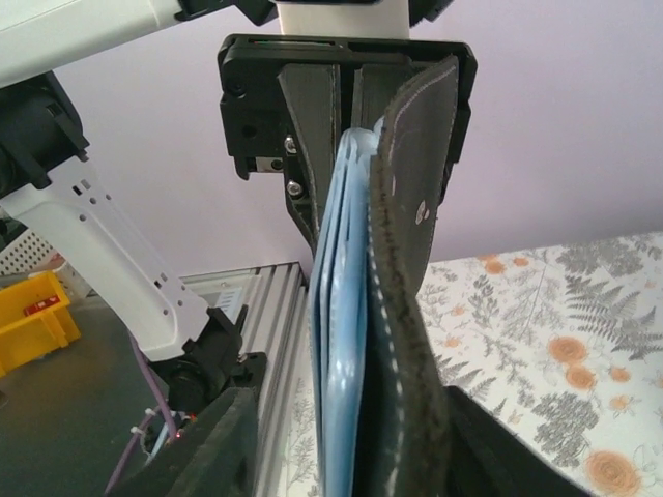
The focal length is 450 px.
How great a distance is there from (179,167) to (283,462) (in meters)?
0.462

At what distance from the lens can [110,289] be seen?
39.6 cm

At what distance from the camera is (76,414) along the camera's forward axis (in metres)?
0.600

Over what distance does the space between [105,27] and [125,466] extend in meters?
0.470

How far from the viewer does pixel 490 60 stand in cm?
56.9

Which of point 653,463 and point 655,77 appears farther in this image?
point 655,77

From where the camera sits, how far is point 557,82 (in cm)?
57.6

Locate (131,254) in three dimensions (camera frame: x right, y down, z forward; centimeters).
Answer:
(-17.6, 0.5, 39.4)

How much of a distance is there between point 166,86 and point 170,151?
3.90 inches

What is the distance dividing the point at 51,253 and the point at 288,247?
0.547m

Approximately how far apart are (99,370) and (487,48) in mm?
705

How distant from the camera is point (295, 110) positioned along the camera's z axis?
150 millimetres

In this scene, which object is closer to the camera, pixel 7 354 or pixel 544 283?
pixel 544 283

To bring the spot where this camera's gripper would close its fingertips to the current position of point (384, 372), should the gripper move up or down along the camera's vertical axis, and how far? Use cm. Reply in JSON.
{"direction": "up", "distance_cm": 1.7}

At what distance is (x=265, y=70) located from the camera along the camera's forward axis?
0.163 m

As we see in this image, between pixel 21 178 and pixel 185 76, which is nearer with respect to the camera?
pixel 21 178

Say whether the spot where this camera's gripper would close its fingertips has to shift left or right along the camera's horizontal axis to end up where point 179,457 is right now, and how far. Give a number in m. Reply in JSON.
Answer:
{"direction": "left", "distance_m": 0.026}

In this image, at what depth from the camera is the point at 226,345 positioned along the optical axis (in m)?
0.467

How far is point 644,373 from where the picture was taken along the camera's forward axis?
18.15 inches

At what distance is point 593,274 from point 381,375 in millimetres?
637

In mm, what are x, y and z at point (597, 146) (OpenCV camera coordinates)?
(377, -144, 618)

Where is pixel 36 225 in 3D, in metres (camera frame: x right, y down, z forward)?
(-0.239, -0.019, 0.364)

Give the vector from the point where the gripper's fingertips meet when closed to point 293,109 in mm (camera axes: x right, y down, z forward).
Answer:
(-17, -82, 55)

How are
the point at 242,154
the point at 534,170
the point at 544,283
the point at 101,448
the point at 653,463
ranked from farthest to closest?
1. the point at 534,170
2. the point at 544,283
3. the point at 101,448
4. the point at 653,463
5. the point at 242,154

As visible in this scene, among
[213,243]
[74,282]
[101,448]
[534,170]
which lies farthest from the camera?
[74,282]

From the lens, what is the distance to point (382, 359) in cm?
6.4

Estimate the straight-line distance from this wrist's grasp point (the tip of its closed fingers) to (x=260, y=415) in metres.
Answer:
0.479
